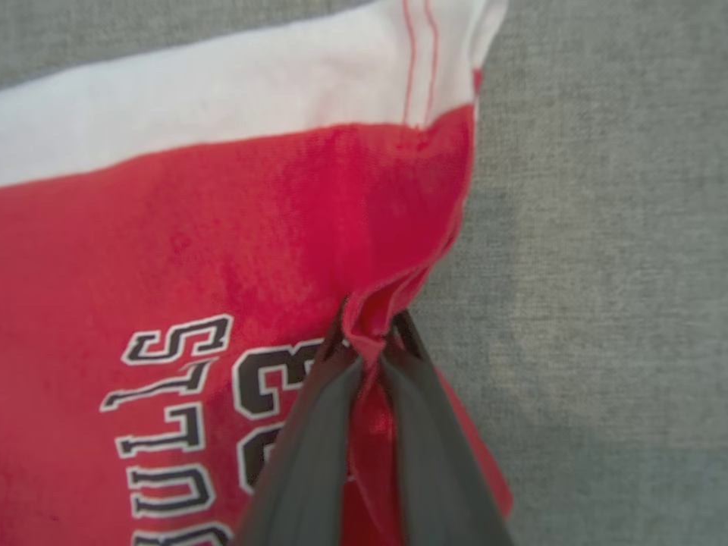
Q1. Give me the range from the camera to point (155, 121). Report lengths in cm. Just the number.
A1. 9.0

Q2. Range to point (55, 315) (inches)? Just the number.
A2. 3.6

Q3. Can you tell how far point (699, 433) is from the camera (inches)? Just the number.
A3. 3.7

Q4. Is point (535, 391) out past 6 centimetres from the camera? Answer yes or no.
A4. Yes

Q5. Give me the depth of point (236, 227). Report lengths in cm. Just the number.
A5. 8.9

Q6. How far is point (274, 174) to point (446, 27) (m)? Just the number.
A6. 0.052

